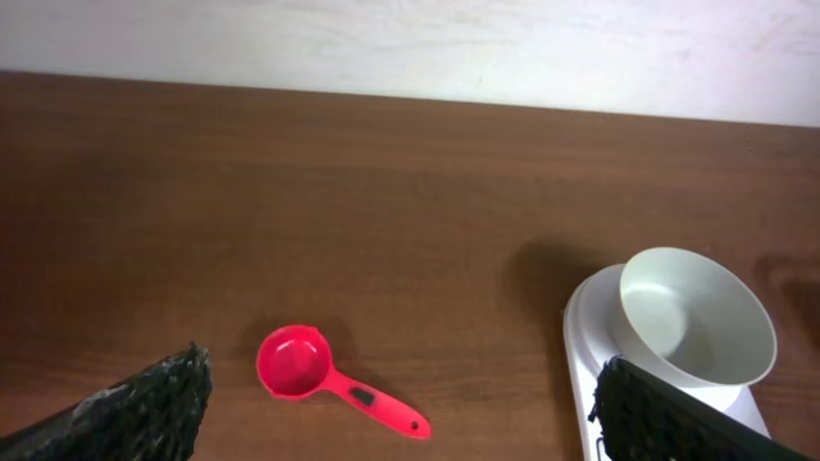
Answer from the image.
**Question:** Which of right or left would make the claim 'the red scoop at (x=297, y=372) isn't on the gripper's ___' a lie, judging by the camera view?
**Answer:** Left

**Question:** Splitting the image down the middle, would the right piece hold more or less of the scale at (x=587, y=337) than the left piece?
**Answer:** More

